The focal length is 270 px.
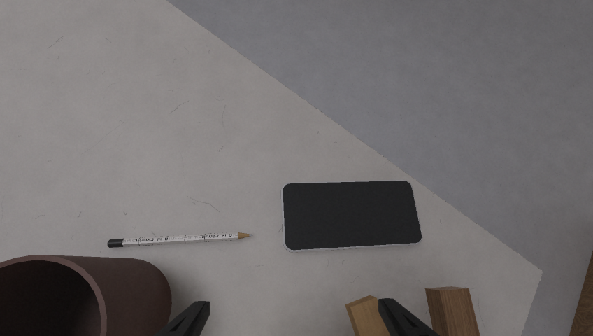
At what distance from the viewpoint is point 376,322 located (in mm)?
254

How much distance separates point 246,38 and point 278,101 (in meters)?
1.05

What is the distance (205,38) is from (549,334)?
4.652 feet

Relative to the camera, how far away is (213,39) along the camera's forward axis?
14.29 inches

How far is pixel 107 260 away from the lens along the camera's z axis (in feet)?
0.66

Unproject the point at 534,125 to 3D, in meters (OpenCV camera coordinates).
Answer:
(1.127, -0.200, 1.271)

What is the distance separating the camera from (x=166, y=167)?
298mm

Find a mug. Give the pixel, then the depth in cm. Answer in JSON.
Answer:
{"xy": [73, 302], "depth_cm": 24.3}

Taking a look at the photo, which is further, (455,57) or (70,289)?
(455,57)

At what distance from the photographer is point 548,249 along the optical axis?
1069 millimetres

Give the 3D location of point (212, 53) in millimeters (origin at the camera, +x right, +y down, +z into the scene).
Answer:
(-111, -151, 355)

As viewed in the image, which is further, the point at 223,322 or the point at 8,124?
the point at 8,124

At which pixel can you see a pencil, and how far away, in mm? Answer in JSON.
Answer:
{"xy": [175, 239], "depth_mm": 267}

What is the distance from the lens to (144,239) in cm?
26.4

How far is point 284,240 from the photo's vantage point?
0.28 m

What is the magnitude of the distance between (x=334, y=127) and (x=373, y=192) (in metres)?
0.09

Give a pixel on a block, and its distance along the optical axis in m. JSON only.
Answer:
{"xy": [452, 311], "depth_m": 0.258}

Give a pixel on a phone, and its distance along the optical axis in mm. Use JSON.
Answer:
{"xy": [349, 215], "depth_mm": 296}

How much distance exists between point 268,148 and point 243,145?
0.03m

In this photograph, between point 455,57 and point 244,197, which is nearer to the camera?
point 244,197

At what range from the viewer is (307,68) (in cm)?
122.3
